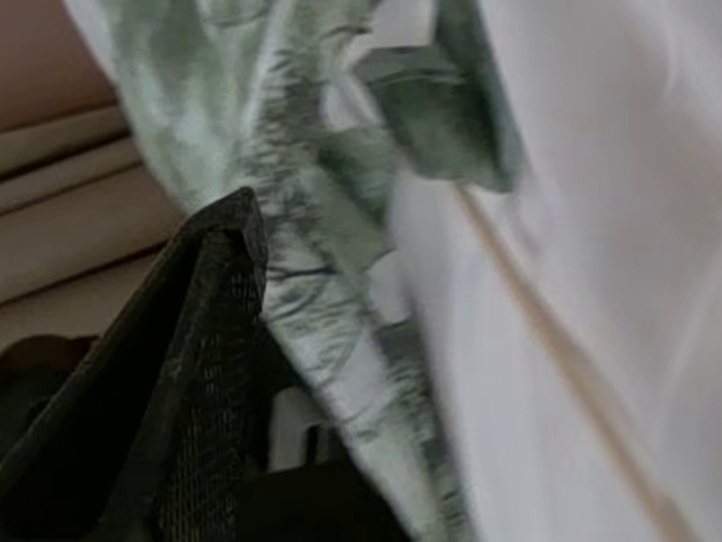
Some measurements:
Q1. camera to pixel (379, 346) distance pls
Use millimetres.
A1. The depth is 281 mm.

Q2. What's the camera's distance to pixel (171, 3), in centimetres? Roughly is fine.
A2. Depth: 38 cm.

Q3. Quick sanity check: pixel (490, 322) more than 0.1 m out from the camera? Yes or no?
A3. yes

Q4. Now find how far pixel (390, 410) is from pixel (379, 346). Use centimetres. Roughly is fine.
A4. Just about 2 cm.

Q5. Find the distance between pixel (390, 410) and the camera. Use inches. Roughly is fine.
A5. Looks like 11 in.

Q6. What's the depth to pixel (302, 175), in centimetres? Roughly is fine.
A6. Roughly 26 cm from the viewpoint.

